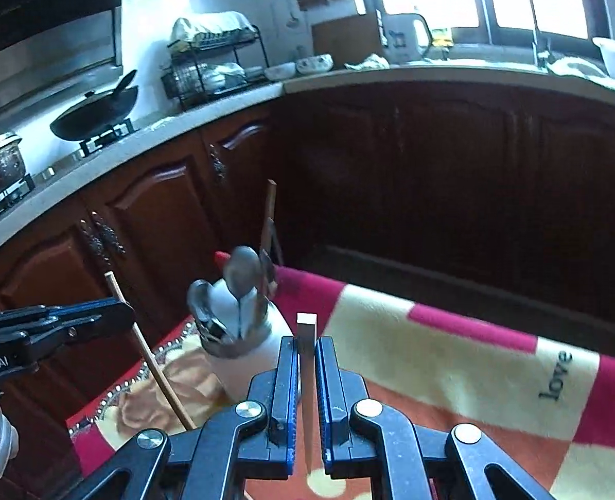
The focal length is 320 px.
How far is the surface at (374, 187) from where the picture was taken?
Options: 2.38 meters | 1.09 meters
1.09 meters
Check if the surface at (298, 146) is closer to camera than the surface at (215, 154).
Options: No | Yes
No
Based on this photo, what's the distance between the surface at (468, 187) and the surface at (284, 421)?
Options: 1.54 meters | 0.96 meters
0.96 meters
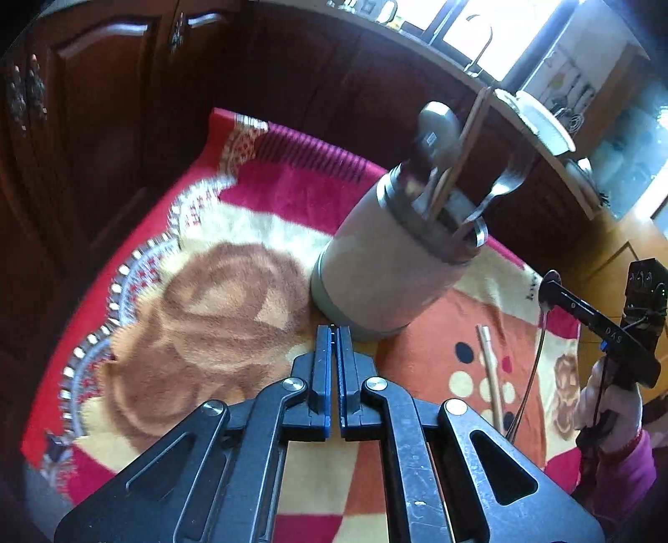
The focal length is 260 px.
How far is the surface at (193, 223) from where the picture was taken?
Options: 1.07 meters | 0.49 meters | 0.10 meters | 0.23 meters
0.23 meters
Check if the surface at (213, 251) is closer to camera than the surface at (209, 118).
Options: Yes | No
Yes
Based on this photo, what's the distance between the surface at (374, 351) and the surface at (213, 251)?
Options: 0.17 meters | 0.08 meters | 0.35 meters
0.17 meters
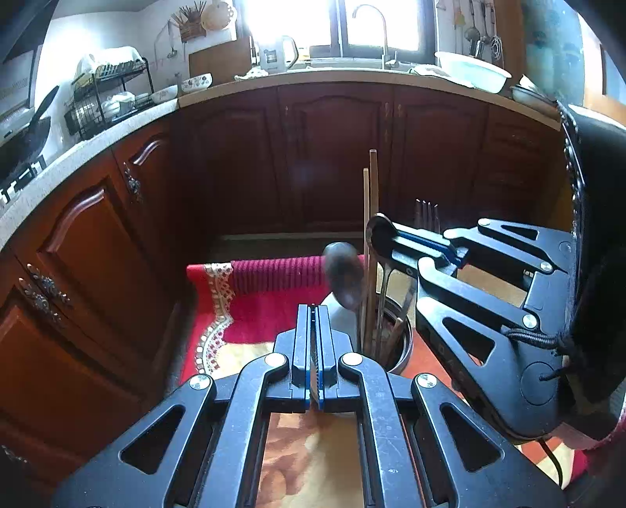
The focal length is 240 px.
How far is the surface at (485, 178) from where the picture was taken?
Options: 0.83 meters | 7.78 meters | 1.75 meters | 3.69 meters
0.83 meters
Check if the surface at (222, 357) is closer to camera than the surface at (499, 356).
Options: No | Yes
No
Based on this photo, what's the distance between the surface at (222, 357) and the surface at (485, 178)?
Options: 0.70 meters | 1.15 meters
1.15 meters
